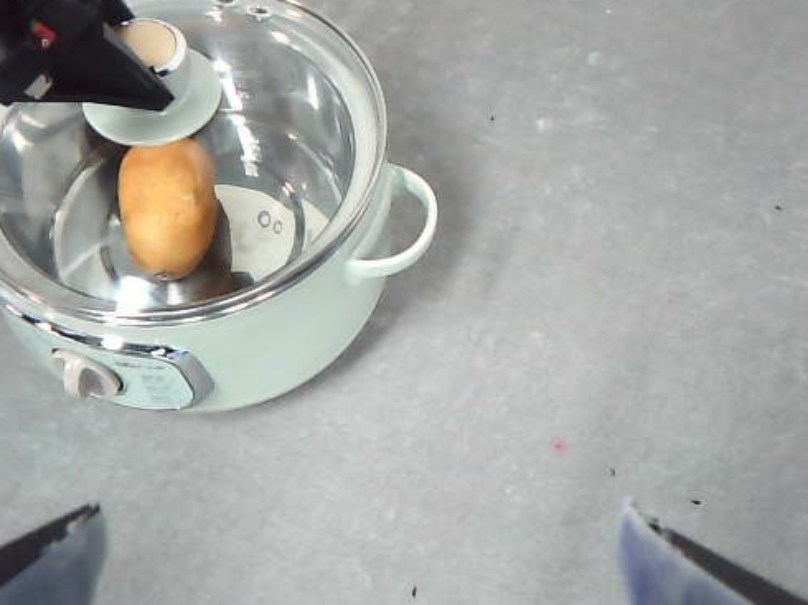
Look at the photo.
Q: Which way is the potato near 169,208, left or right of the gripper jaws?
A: Left
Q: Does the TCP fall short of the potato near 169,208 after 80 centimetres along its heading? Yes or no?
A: No
